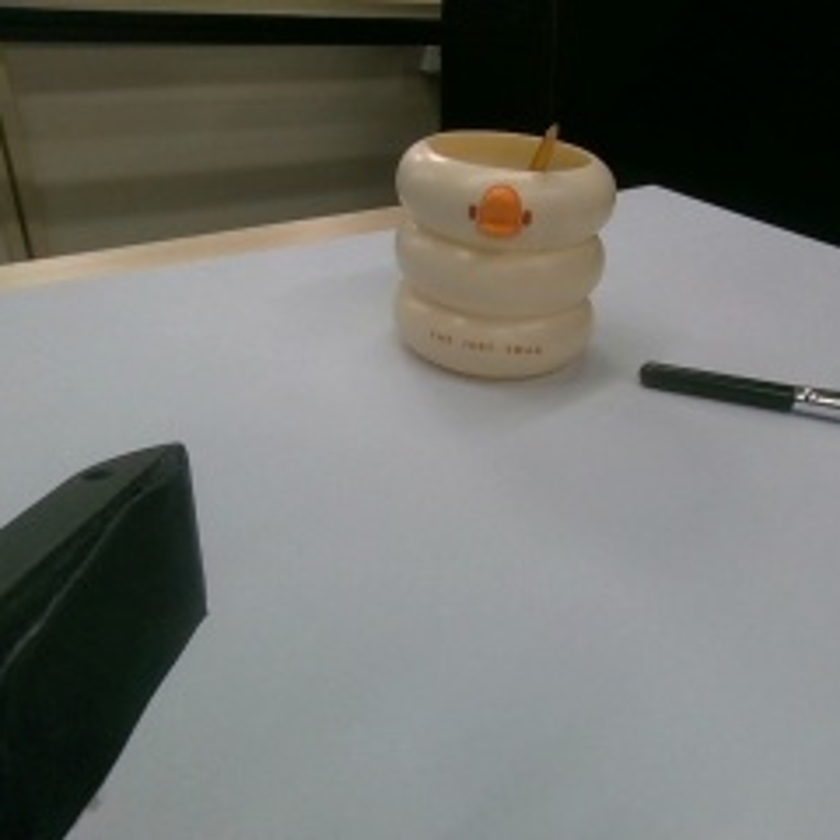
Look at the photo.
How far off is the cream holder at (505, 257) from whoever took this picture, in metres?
0.335
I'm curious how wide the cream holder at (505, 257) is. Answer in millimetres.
97
